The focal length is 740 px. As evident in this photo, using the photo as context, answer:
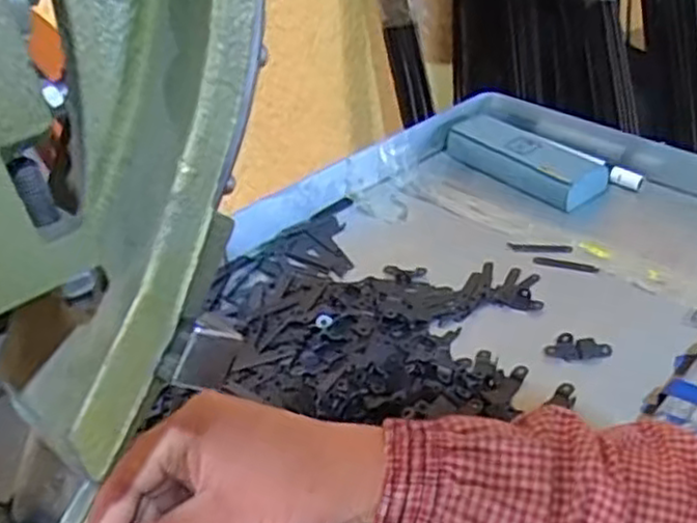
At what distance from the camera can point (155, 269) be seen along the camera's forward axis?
22.8 centimetres

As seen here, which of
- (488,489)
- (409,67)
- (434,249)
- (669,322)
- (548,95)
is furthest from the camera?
(548,95)

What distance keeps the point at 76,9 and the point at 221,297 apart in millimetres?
392

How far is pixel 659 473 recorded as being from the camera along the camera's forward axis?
1.044 ft

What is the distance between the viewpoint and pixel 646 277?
0.57m

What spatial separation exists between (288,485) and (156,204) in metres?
0.14

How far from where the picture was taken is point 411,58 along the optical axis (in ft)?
4.96

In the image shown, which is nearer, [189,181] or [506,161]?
[189,181]

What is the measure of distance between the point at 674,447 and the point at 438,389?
168 millimetres

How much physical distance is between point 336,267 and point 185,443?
0.31m

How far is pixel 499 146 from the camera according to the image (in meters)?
0.72

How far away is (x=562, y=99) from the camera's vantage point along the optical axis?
70.30 inches

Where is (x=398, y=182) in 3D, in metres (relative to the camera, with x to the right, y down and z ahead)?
(0.050, -0.075, 0.727)

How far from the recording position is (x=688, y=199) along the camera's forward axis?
0.66 m

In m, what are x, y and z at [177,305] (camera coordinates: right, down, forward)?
(-0.051, 0.014, 0.235)

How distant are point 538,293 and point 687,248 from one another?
0.15 meters

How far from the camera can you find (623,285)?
563 mm

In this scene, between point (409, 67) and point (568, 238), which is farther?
point (409, 67)

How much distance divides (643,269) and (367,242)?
231 mm

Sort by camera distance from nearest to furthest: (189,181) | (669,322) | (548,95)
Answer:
1. (189,181)
2. (669,322)
3. (548,95)

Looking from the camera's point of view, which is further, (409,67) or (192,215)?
(409,67)

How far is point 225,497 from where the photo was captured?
0.31 m

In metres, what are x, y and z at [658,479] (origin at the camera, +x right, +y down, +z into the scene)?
(0.141, 0.099, 0.315)
